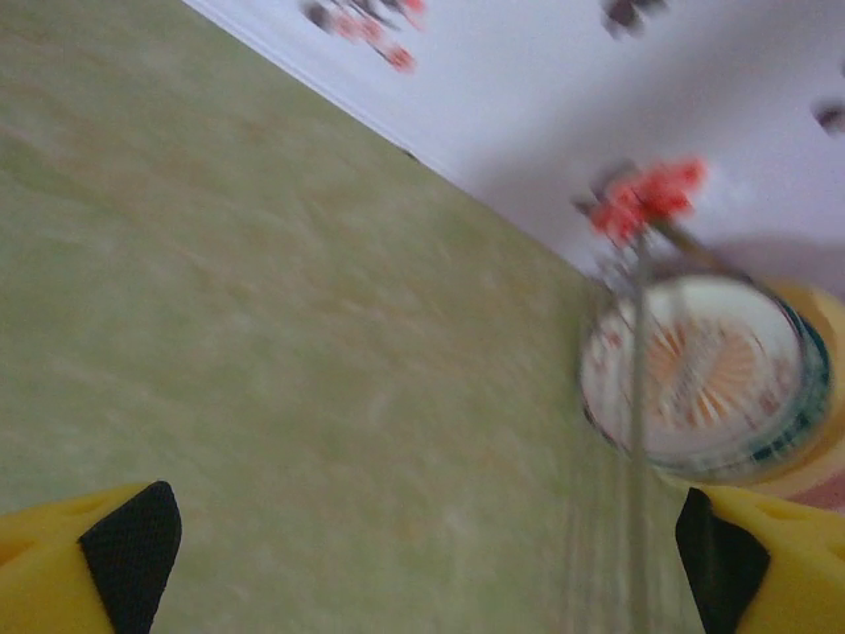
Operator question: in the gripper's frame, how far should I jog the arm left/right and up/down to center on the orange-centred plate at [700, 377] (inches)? The gripper should go 8.8 inches to the right and 7.0 inches down.
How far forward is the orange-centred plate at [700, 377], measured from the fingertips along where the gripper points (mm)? Approx. 282 millimetres.
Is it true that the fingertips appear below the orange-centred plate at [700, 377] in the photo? Yes.
